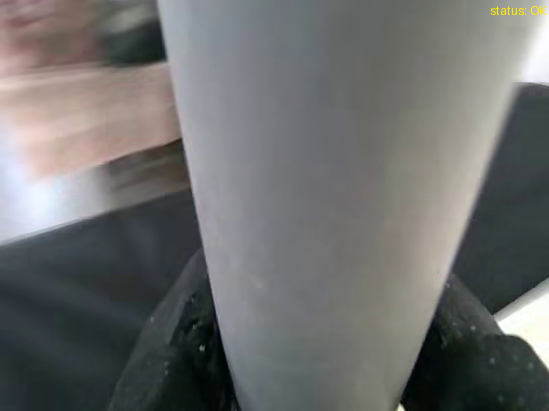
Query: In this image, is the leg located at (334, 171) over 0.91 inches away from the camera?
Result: Yes.
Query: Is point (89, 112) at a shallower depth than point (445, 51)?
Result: No.
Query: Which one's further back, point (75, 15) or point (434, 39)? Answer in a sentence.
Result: Of point (75, 15) and point (434, 39), the one sitting further away is point (75, 15).
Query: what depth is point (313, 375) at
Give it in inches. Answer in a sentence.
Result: Measured from the camera, point (313, 375) is 2.1 inches away.
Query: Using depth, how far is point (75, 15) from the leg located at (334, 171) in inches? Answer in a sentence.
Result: The leg located at (334, 171) lies at a distance from point (75, 15) of about 37.9 inches.
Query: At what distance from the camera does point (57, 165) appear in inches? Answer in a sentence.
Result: From the look of it, point (57, 165) is 33.0 inches from the camera.
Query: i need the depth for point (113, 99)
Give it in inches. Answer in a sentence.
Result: Point (113, 99) lies at roughly 33.4 inches from the camera.
